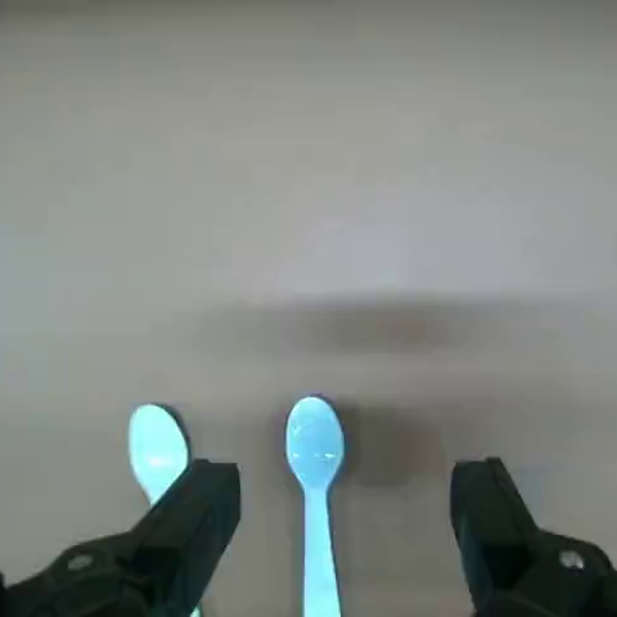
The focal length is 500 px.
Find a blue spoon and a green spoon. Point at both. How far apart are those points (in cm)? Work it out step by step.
Blue spoon: pixel (312, 446), depth ≈ 28.4 cm
Green spoon: pixel (156, 444), depth ≈ 28.6 cm
Difference in the image plane ≈ 9.1 cm
Depth difference = 28.6 − 28.4 = 0.2 cm
Distance = √(difference in the image plane² + depth difference²) = √(9.1² + 0.2²) = 9.1 cm
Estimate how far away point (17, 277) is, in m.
0.288
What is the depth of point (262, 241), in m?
0.283
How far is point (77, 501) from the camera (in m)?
0.295
